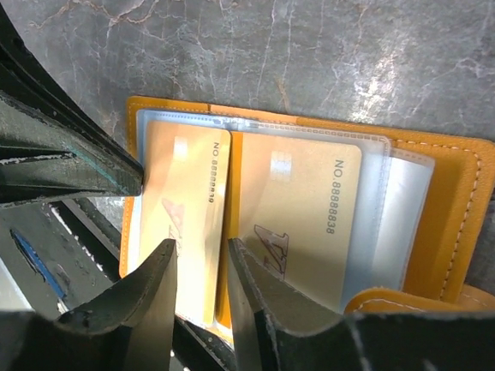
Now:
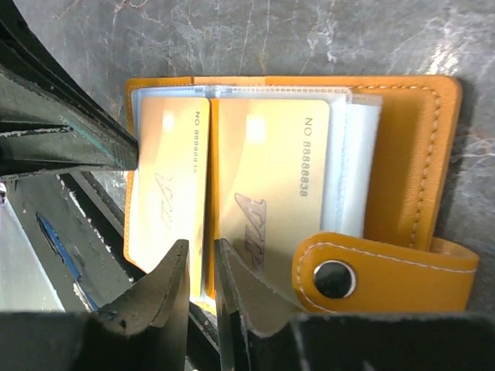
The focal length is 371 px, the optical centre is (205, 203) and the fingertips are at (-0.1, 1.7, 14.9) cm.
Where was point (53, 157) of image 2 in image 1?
[51, 183]
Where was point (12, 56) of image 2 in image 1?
[12, 81]
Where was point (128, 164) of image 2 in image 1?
[132, 190]
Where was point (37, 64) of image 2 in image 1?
[38, 88]
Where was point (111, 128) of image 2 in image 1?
[116, 154]
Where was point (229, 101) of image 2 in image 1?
[254, 136]
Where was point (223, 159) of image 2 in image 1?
[243, 191]
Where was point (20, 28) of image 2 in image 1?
[17, 48]
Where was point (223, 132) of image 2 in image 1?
[245, 165]
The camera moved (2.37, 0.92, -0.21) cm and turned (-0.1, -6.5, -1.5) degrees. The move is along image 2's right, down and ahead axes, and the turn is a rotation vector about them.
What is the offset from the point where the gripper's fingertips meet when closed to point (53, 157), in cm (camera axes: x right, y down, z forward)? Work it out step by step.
Match in image 1: (51, 183)
Lens distortion: small
With the camera's turn undone = (51, 183) rotated by (0.1, 6.5, 1.5) degrees = (99, 180)
Shift in x = 99 - 53 = 46 px
Pixels from centre = 99 - 205 = -106 px
Depth = (focal length * move right - pixels from centre * move ahead) / shift = (371 * 2.37 - (-106) * (-0.21)) / 46 = (879.27 - 22.26) / 46 = 857.01 / 46 = 18.6 cm
Right of the camera = (x - centre x) * depth / focal length = (53 - 205) * 18.6 / 371 = -7.6 cm
Down from the camera = (y - centre y) * depth / focal length = (157 - 203) * 18.6 / 371 = -2.3 cm
From the fingertips = (right, down, depth) - fingertips = (-7.6, -2.3, 18.6) - (-0.1, 1.7, 14.9) = (-7.5, -4.0, 3.7) cm
Between the fingers? no
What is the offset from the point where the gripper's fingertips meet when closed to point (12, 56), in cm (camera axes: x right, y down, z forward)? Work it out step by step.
Match in image 1: (12, 81)
Lens distortion: small
With the camera's turn undone = (12, 81) rotated by (0.1, 6.5, 1.5) degrees = (66, 82)
Shift in x = 66 - 12 = 54 px
Pixels from centre = 66 - 205 = -139 px
Depth = (focal length * move right - pixels from centre * move ahead) / shift = (371 * 2.37 - (-139) * (-0.21)) / 54 = (879.27 - 29.19) / 54 = 850.08 / 54 = 15.7 cm
Right of the camera ~ -8.3 cm
Down from the camera ~ -6.3 cm
From the fingertips = (right, down, depth) - fingertips = (-8.3, -6.3, 15.7) - (-0.1, 1.7, 14.9) = (-8.2, -8.0, 0.8) cm
Between the fingers? no
